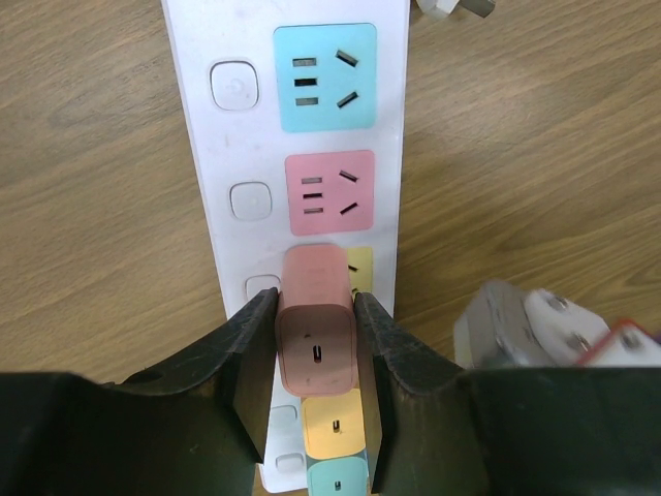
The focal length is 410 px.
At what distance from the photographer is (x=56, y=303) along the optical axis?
0.198m

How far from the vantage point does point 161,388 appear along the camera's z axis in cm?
6.3

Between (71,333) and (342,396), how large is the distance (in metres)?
0.148

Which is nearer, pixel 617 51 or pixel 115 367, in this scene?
pixel 617 51

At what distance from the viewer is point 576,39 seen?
0.567ft

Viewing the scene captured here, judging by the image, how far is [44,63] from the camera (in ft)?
0.486

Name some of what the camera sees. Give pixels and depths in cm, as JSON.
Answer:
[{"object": "power strip", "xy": [221, 156], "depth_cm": 14.2}, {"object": "salmon-pink charger plug", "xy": [315, 346], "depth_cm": 13.8}, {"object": "teal charger", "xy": [341, 479], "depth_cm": 18.5}, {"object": "yellow charger", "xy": [336, 426], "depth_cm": 16.9}]

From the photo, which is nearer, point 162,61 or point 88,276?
point 162,61

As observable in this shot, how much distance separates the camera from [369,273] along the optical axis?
0.173 m

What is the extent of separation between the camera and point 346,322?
135 mm

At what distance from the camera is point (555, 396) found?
0.033 metres

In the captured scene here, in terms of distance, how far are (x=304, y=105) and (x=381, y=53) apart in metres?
0.031

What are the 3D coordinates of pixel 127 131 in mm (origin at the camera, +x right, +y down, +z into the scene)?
(-84, -50, 164)

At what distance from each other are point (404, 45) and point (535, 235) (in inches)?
5.44

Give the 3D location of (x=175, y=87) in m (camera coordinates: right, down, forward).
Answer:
(-0.063, -0.066, 0.159)

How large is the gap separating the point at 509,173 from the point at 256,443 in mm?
170

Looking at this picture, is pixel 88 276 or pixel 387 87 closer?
pixel 387 87

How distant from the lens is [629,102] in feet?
0.627
